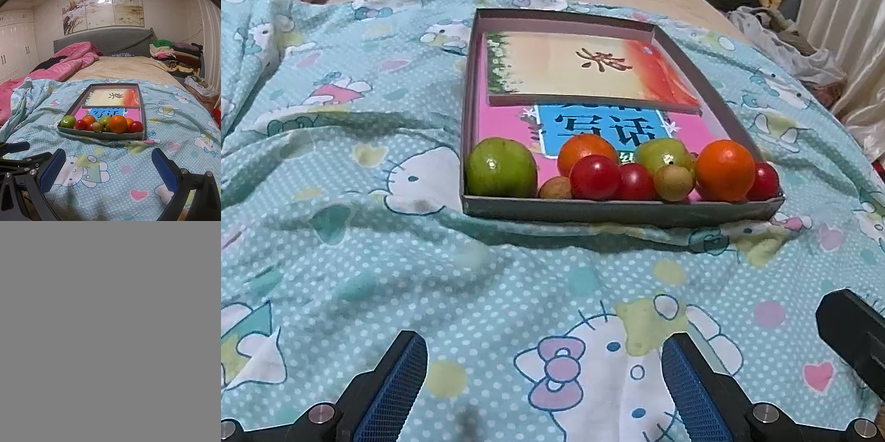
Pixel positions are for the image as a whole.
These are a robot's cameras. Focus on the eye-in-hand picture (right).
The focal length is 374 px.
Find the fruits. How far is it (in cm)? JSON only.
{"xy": [615, 173], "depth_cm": 20.3}
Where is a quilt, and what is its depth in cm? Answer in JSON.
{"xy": [326, 261], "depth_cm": 18.9}
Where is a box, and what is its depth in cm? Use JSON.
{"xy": [615, 209], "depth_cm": 21.1}
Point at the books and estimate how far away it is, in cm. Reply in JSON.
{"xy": [591, 67], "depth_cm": 33.7}
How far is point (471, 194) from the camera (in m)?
0.206
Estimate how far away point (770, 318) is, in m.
0.213
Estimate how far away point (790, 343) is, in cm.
20.1
